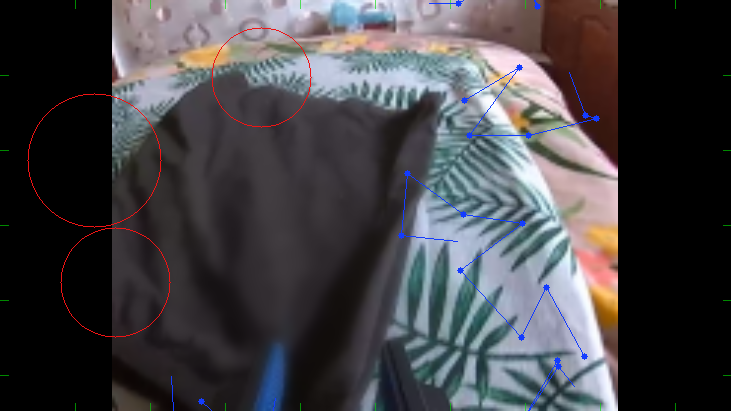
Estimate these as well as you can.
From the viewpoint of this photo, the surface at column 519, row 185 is 259 millimeters away.
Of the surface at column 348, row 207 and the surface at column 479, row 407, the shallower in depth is the surface at column 479, row 407.
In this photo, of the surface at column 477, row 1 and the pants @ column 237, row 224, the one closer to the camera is the pants @ column 237, row 224.
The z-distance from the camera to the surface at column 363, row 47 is 1292 millimeters.
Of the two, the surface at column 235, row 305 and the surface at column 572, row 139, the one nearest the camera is the surface at column 235, row 305.
